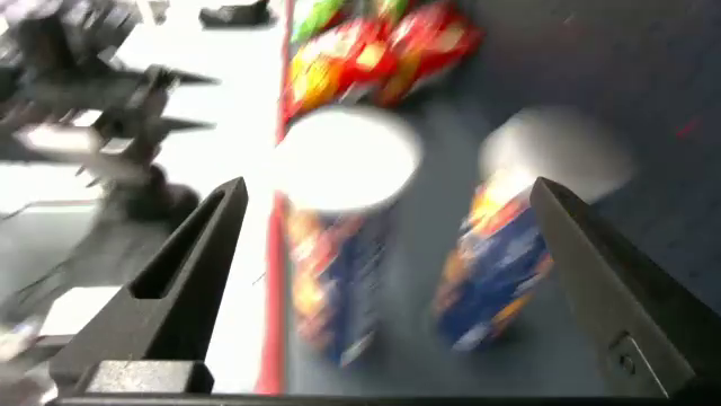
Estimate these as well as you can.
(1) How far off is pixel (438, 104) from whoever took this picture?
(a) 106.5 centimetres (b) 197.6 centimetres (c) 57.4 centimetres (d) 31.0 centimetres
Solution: c
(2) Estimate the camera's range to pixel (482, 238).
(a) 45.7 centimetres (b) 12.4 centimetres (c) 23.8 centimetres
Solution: c
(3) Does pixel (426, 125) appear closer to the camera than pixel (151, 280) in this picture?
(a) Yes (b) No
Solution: b
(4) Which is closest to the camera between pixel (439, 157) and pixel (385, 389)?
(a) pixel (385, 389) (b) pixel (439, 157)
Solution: a
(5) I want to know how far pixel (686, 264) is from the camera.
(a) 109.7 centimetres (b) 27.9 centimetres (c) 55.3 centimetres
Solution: b
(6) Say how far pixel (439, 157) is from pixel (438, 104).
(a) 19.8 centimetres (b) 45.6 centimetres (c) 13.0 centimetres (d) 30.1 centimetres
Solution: c
